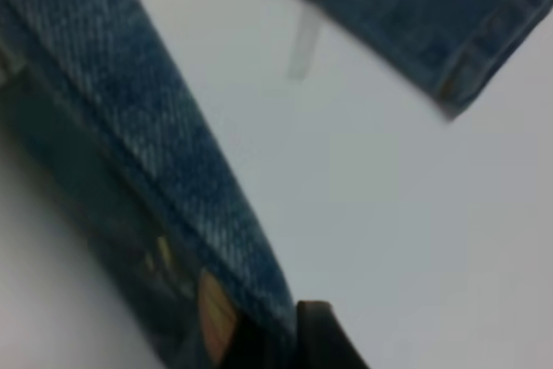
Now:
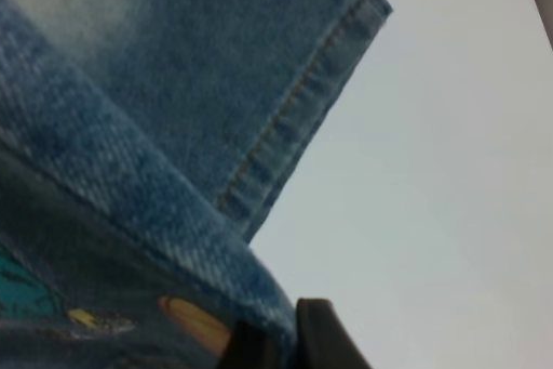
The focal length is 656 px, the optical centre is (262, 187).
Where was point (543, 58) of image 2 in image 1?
out of view
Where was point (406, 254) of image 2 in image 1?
out of view
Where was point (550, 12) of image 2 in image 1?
out of view
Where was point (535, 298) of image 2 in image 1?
out of view
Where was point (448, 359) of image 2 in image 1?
out of view
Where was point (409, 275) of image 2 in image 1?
out of view
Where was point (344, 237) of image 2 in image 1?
out of view
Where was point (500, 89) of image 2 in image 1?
out of view
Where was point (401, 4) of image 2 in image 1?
out of view
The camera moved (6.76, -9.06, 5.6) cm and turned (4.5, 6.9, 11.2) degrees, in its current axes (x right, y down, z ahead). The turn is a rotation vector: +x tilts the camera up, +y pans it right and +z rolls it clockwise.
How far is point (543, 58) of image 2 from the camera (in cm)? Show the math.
Same point in image 1: out of view, so can't triangulate
Depth ≈ 38.0 cm
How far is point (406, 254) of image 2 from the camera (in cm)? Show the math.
Same point in image 1: out of view, so can't triangulate
Depth ≈ 33.3 cm
